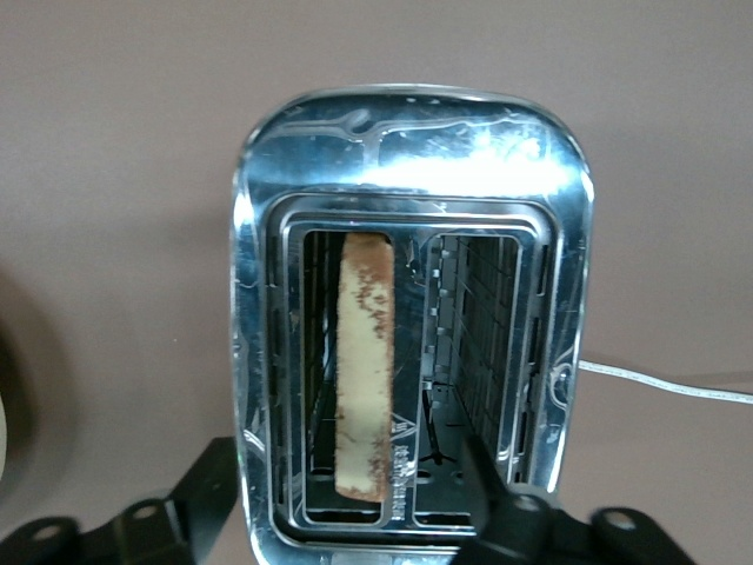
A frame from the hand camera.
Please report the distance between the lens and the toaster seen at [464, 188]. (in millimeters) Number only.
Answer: 178
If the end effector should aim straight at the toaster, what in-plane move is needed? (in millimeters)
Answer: right by 44 and up by 95
